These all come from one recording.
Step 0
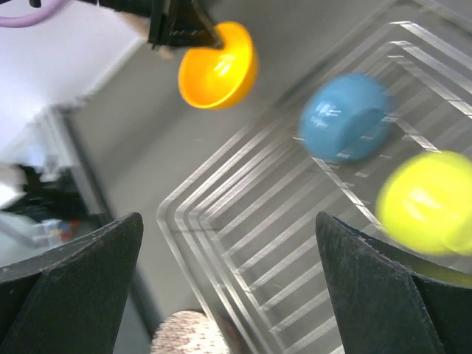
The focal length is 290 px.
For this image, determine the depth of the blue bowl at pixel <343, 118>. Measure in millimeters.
320 mm
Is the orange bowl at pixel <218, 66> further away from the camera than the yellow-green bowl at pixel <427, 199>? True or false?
true
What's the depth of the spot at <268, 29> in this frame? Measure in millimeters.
518 mm
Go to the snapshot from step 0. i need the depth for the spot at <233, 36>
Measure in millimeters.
370 mm
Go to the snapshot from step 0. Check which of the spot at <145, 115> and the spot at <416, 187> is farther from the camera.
the spot at <145, 115>
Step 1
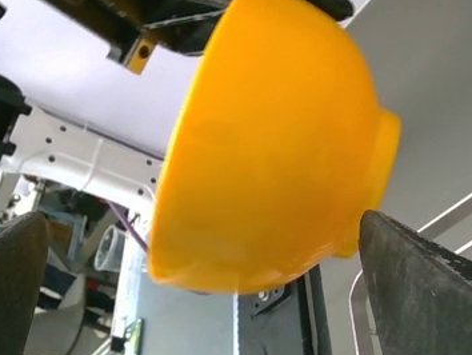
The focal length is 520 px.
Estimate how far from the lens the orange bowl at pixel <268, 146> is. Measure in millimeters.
138 mm
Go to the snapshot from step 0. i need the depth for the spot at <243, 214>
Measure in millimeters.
456 mm
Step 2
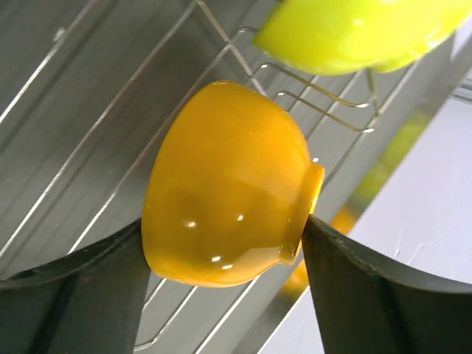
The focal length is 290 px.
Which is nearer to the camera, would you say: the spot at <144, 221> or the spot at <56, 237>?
the spot at <144, 221>
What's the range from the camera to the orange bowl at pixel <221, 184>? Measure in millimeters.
109 mm
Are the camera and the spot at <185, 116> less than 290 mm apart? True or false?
true
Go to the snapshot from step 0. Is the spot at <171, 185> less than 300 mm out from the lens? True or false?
false
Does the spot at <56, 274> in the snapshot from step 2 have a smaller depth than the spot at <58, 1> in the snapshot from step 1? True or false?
true
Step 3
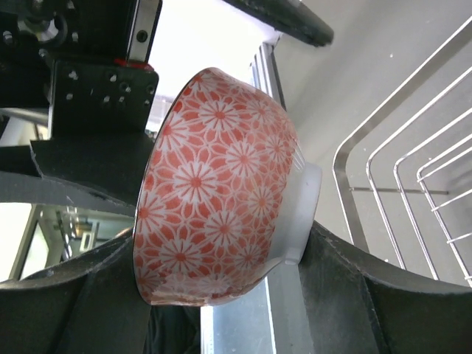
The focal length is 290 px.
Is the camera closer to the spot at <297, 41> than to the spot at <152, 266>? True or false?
false
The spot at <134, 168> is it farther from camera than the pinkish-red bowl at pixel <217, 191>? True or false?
true
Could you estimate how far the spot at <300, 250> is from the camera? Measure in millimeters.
114 mm
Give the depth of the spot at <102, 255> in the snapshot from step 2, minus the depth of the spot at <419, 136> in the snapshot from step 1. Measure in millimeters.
-427 mm
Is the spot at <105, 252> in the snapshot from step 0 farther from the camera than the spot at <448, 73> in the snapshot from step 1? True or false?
false
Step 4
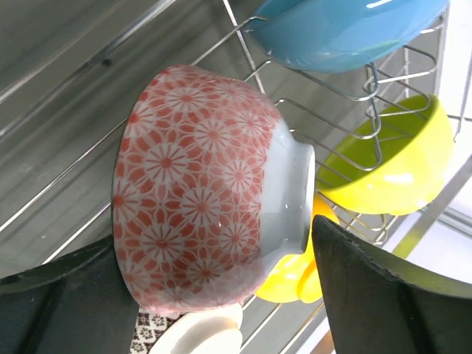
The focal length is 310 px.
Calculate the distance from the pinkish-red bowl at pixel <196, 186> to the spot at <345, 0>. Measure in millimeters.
92 mm
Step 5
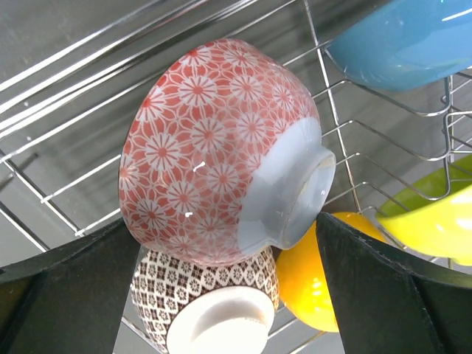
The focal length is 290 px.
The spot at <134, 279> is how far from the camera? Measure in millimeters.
201 mm
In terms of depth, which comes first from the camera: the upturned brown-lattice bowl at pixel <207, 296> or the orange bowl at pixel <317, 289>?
the upturned brown-lattice bowl
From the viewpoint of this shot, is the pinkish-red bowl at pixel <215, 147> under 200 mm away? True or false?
true
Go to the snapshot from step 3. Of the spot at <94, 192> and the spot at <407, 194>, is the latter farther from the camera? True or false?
true
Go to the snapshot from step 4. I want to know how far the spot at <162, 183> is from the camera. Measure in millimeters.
89 mm
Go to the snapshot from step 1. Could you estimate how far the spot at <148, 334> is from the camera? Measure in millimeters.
923 mm
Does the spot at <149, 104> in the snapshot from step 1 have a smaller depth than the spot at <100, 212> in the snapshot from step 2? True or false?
false
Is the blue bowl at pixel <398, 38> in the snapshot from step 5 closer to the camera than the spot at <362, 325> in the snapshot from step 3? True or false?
false
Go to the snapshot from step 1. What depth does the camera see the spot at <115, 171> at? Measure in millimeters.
569 mm
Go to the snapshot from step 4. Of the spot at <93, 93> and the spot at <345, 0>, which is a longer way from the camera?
the spot at <93, 93>
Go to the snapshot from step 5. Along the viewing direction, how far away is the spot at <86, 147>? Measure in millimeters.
187 mm
